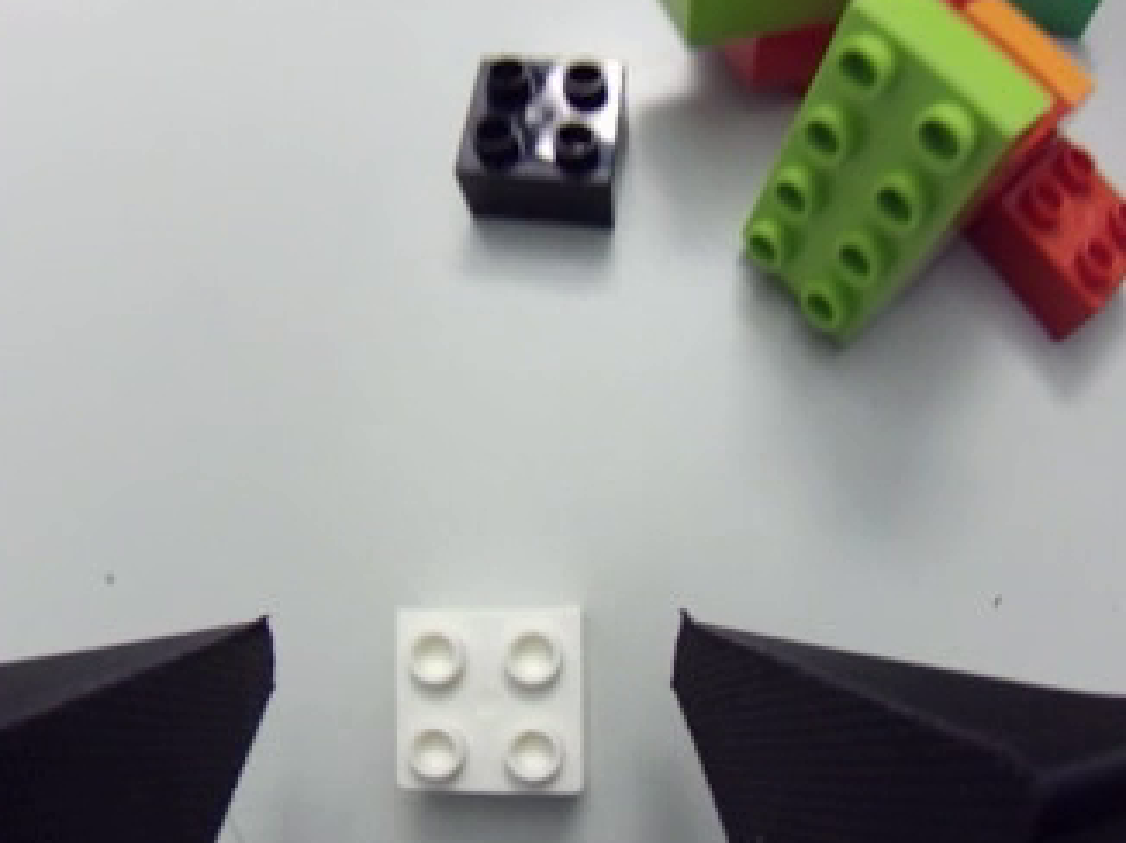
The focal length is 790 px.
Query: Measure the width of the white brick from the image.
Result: The real-world width of the white brick is close to 31mm.
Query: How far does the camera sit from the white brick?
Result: Judging by eye, the white brick is 122mm from the camera.
